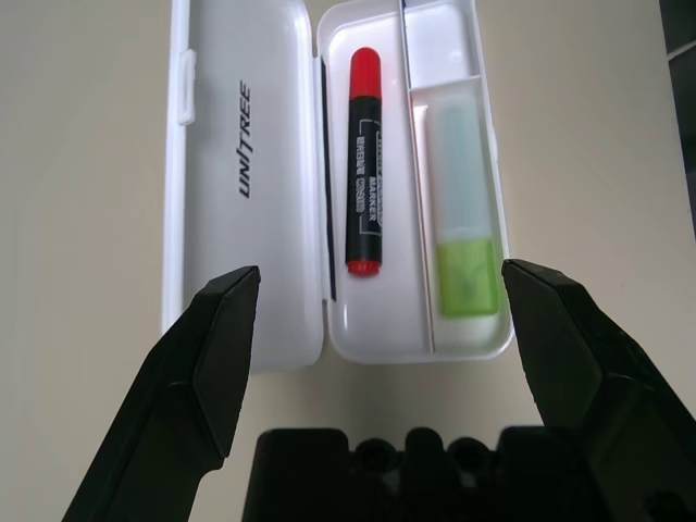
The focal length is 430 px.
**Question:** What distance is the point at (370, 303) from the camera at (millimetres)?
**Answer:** The point at (370, 303) sits about 212 millimetres away.

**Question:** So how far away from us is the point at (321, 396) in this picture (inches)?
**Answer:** Close to 8.3 inches.

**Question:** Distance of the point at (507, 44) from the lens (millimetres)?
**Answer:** It's roughly 228 millimetres from the lens.

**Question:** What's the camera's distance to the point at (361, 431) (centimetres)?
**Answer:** 20.3 centimetres or so.

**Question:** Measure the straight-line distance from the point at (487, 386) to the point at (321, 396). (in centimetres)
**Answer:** ~7.9 centimetres

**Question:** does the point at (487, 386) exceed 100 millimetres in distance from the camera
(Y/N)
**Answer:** Y.

